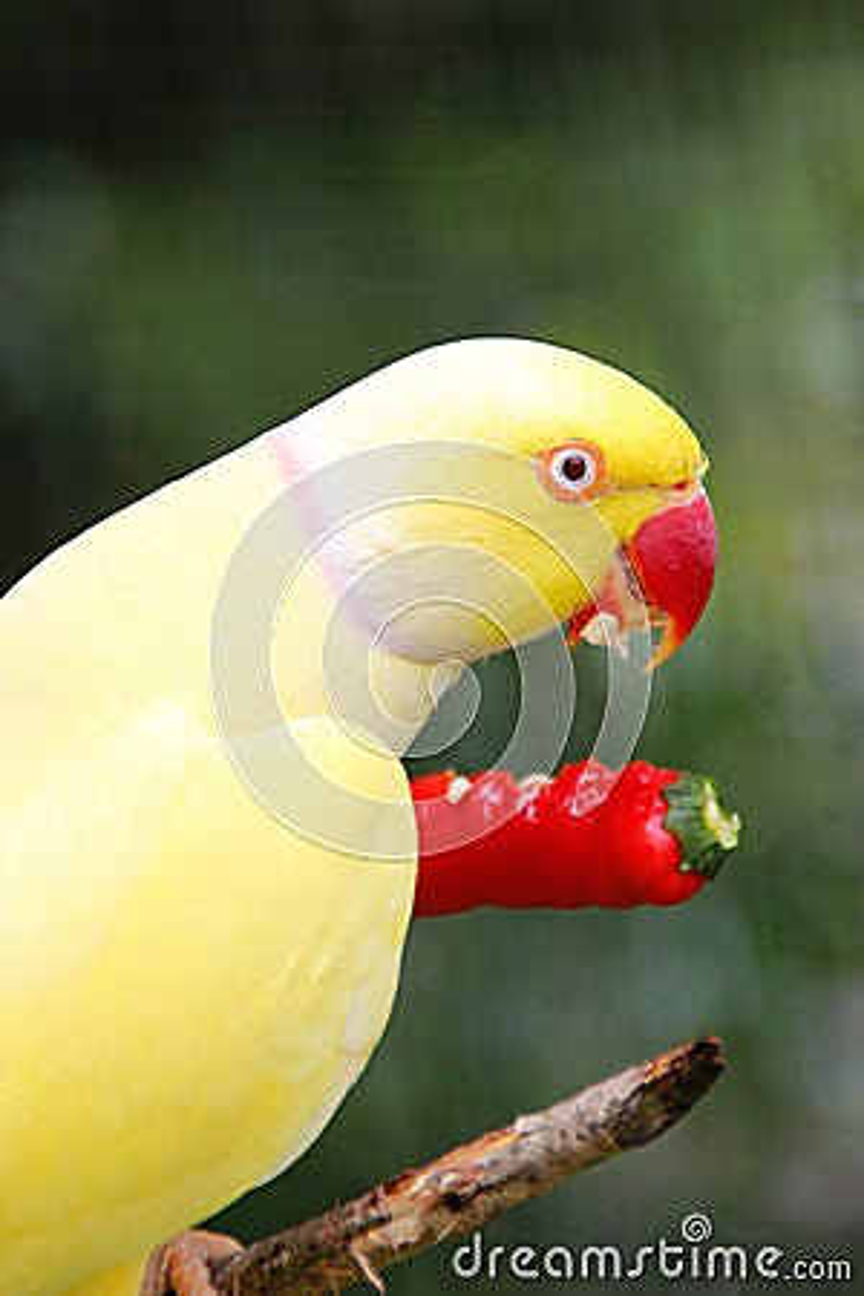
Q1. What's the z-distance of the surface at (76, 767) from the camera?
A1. 39.1 centimeters.

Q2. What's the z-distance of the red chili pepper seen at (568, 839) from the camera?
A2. 41.4 centimeters.

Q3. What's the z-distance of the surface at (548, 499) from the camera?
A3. 40.8 centimeters.

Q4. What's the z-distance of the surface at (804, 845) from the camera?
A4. 60.0 centimeters.

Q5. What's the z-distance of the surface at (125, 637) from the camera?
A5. 40.1 centimeters.

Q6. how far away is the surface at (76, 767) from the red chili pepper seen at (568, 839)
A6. 6.6 centimeters.

